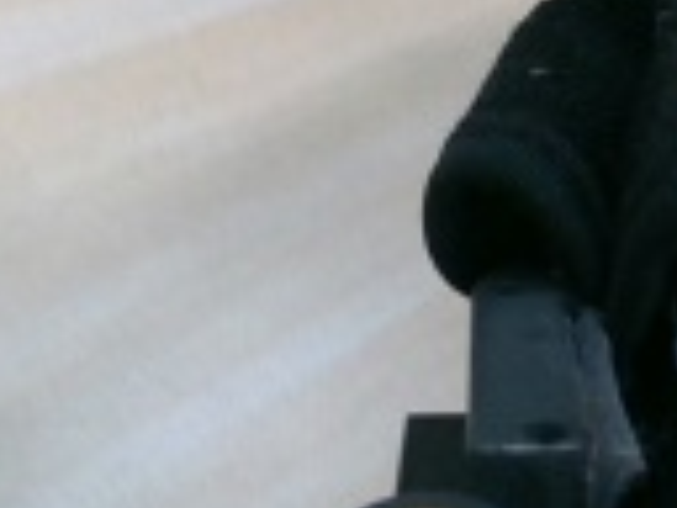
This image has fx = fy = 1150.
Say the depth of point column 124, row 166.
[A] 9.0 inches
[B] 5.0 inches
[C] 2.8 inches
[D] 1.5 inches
A
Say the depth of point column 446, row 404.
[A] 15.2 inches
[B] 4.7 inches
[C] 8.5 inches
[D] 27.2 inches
C
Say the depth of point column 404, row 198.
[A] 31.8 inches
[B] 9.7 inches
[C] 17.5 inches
B
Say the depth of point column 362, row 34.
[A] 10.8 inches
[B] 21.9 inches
A
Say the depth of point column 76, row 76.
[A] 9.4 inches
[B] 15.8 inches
A
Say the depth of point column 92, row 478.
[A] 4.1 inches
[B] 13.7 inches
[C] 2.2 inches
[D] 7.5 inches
D
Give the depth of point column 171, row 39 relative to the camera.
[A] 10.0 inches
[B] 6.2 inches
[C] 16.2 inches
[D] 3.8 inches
A
